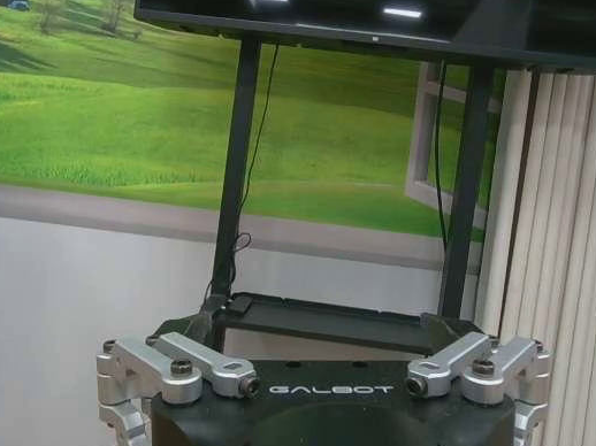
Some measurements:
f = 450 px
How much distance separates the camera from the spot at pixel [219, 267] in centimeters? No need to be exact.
The camera sees the spot at pixel [219, 267] at a depth of 102 cm.
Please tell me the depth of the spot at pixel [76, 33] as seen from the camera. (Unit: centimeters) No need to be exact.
In camera coordinates, the spot at pixel [76, 33] has a depth of 112 cm.
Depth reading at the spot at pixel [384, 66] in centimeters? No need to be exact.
The depth of the spot at pixel [384, 66] is 112 cm.
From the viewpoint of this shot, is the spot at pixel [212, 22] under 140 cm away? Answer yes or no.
Yes.
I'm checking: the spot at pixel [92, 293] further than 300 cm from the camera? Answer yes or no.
No.
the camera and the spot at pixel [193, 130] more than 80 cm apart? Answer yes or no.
Yes.
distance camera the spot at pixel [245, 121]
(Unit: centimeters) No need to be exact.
The camera is separated from the spot at pixel [245, 121] by 100 cm.
